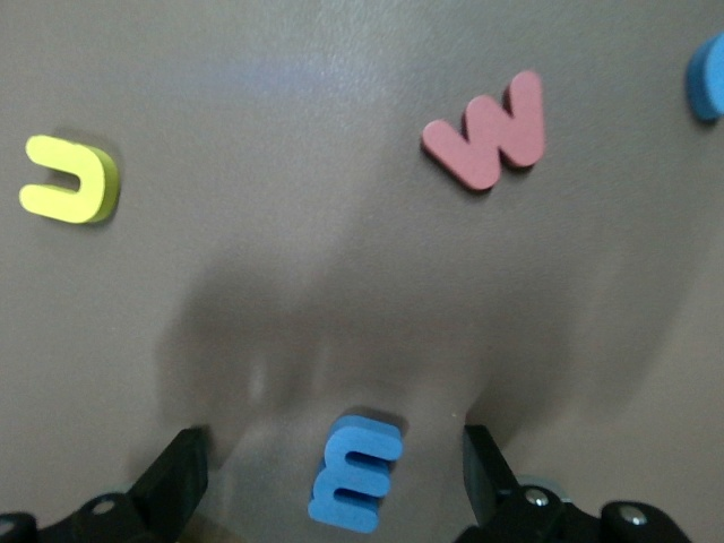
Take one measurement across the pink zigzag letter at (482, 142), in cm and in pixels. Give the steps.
True size ≈ 3.1 cm
Edges: (444, 164), (542, 110)
Size in the image = √((542 − 444)² + (164 − 110)²) = 112 px
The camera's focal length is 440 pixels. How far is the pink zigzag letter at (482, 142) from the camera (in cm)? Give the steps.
Distance from the camera = focal length × true size / size in the image = 440 × 3.1 / 112 = 12.2 cm
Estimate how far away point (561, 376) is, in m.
0.142
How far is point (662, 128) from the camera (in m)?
0.129
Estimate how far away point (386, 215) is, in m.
0.135
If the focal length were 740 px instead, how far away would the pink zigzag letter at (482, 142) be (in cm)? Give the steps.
Distance from the camera = focal length × true size / size in the image = 740 × 3.1 / 112 = 20.5 cm
